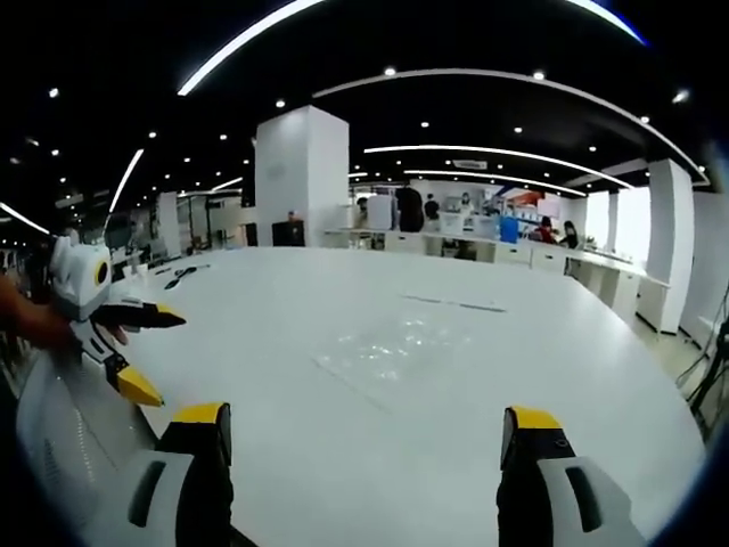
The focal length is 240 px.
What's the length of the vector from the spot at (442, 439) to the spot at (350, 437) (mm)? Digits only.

94

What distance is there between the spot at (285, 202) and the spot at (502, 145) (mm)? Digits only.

4319

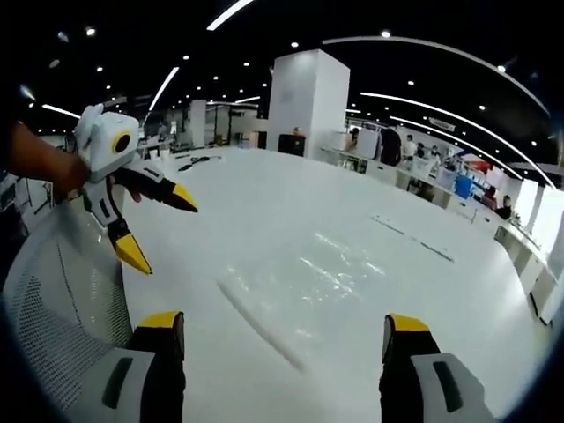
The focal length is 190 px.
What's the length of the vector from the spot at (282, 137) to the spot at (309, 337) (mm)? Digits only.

2759

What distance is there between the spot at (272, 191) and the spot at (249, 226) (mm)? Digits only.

232

